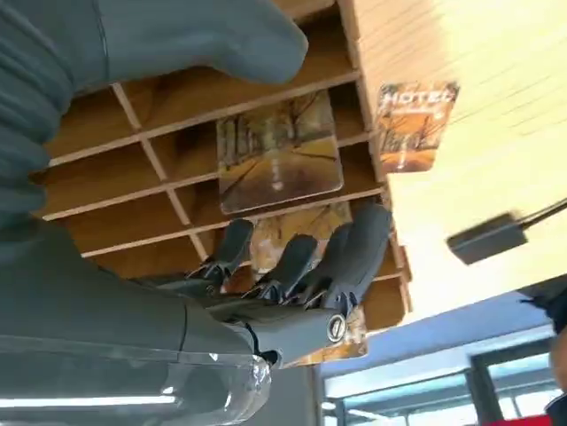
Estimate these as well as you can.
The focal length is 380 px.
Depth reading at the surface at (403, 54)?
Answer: Somewhere near 8.8 inches.
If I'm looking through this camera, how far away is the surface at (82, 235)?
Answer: Approximately 8.3 inches.
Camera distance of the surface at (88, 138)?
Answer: Depth: 7.0 inches.
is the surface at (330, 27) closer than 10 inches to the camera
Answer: Yep
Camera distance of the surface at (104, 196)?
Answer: Roughly 7.4 inches.
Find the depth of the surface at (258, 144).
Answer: Roughly 6.9 inches from the viewpoint.
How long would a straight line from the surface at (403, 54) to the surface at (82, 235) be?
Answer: approx 8.2 inches
